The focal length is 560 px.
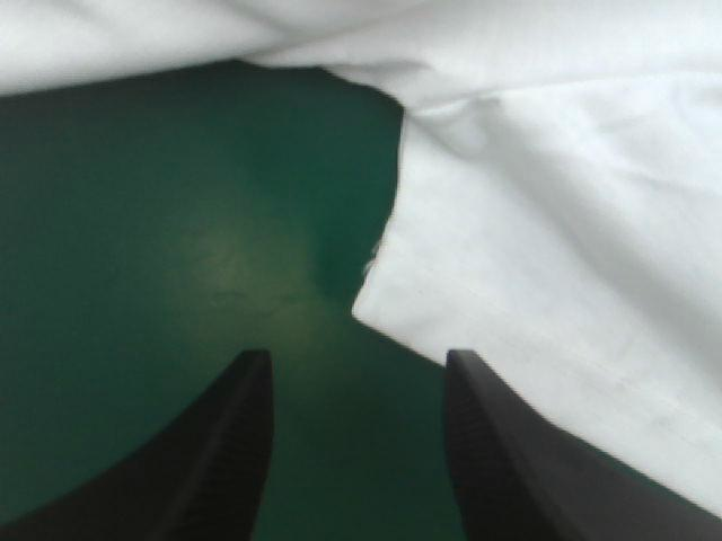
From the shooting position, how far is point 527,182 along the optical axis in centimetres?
13.4

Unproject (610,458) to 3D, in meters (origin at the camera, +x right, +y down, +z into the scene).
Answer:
(0.072, 0.061, 0.159)

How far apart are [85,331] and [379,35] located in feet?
0.377

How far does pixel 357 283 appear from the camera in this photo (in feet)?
0.484

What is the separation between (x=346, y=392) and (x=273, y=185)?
0.207 ft

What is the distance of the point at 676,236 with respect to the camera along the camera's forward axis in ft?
0.443

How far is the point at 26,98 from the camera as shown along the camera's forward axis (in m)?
0.140

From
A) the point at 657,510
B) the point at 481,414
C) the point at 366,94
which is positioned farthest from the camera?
the point at 366,94

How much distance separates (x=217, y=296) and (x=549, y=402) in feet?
0.315

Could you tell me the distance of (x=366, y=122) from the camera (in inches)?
5.24

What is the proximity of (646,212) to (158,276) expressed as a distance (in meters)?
0.125

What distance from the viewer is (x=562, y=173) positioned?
132 mm

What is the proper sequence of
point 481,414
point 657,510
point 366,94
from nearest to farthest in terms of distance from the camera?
point 657,510
point 481,414
point 366,94

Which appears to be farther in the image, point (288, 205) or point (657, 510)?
point (288, 205)

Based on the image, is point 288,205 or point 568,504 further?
point 288,205

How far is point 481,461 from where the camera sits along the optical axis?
9.1 cm

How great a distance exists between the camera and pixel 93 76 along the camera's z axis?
0.429 ft

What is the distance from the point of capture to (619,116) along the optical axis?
4.94 inches

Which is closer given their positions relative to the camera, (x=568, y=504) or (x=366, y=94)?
(x=568, y=504)

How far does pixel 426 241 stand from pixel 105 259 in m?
0.087

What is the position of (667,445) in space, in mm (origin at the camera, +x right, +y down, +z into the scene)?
(86, 57, 157)

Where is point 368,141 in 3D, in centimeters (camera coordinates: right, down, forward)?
(0.3, -2.4, 13.5)

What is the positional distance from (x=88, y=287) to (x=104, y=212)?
0.024 meters
